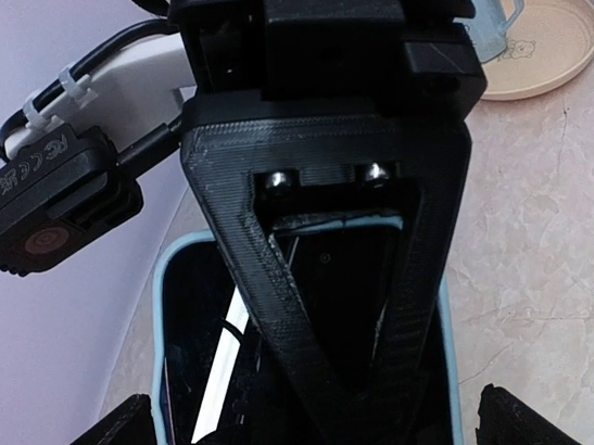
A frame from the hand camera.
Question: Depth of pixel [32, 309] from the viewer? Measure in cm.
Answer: about 49.5 cm

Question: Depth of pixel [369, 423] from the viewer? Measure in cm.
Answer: about 7.6 cm

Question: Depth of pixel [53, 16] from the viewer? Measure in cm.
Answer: about 53.0 cm

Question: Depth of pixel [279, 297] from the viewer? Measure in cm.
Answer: about 7.9 cm

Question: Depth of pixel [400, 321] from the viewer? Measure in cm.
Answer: about 7.9 cm

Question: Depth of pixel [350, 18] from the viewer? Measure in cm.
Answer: about 6.3 cm

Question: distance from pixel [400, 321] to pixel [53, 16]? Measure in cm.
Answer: about 75.9 cm

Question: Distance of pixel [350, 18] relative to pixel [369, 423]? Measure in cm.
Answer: about 8.3 cm

